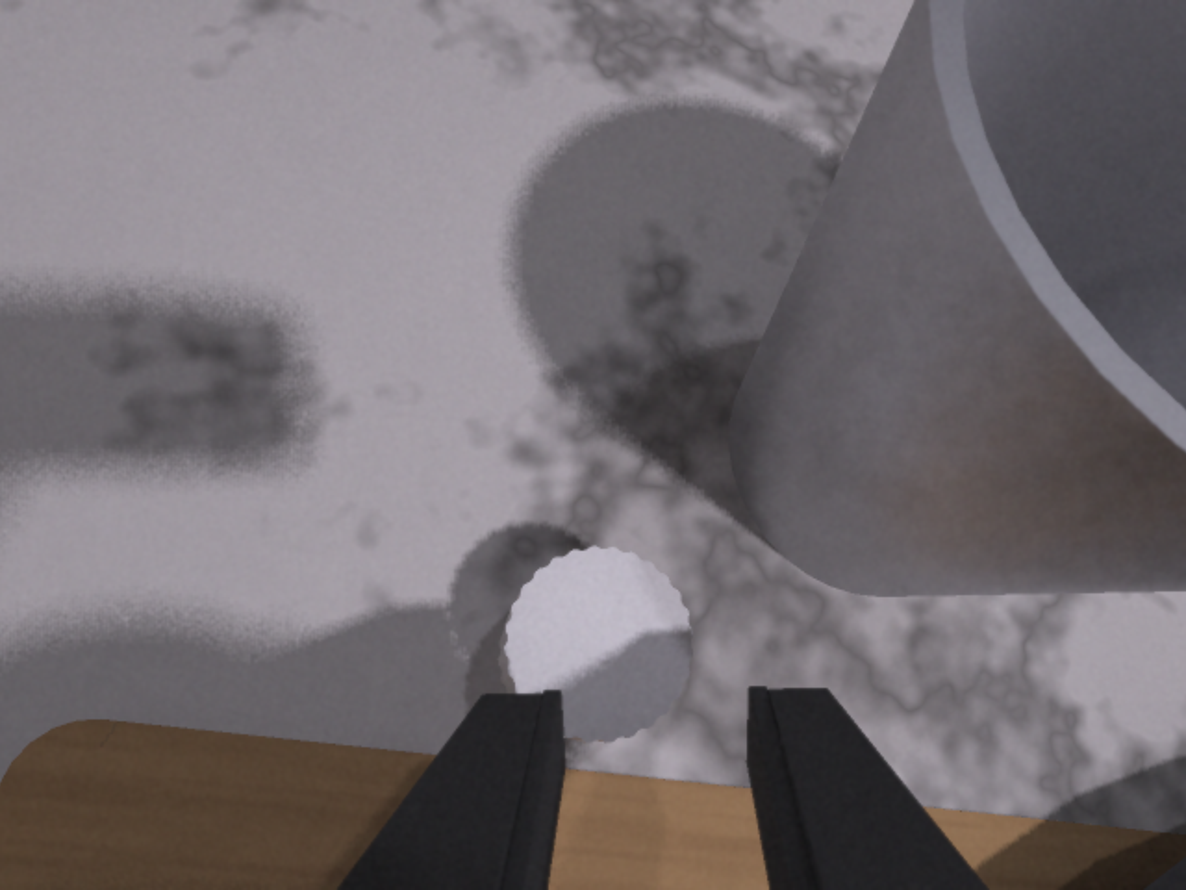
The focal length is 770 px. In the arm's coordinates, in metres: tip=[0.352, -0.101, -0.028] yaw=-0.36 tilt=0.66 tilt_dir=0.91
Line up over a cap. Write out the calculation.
Cap: pixel (599, 642)
Going straight down, the gripper lands at: (628, 724)
Offset right in the picture ~ -0.004 m
Offset up in the picture ~ 0.010 m
Picture right, in the arm's axes = (cos(yaw), sin(yaw)) = (cos(-0.36), sin(-0.36)) = (0.936, -0.352)
Picture up, in the arm's axes = (-sin(yaw), cos(yaw)) = (0.352, 0.936)
Move = offset right * picture right + offset up * picture up = -0.004 * (0.936, -0.352) + 0.010 * (0.352, 0.936) = (0.000, 0.011) m
Target = tip + move = (0.352, -0.101) + (0.000, 0.011) = (0.352, -0.090) m
Length of the move = sqrt(0.000**2 + 0.011**2) = 0.011 m
Lined up before moving (within 0.02 m)? 0.011 < 0.02, so yes
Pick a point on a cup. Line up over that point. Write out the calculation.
Cup: pixel (1183, 241)
Going straight down, the gripper lands at: (628, 724)
Offset right in the picture ~ 0.078 m
Offset up in the picture ~ 0.065 m
Picture right, in the arm's axes = (cos(yaw), sin(yaw)) = (cos(-0.36), sin(-0.36)) = (0.936, -0.352)
Picture up, in the arm's axes = (-sin(yaw), cos(yaw)) = (0.352, 0.936)
Move = offset right * picture right + offset up * picture up = 0.078 * (0.936, -0.352) + 0.065 * (0.352, 0.936) = (0.096, 0.033) m
Target = tip + move = (0.352, -0.101) + (0.096, 0.033) = (0.448, -0.068) m
Length of the move = sqrt(0.096**2 + 0.033**2) = 0.102 m
Lined up before moving (within 0.02 m)? 0.102 >= 0.02, so no
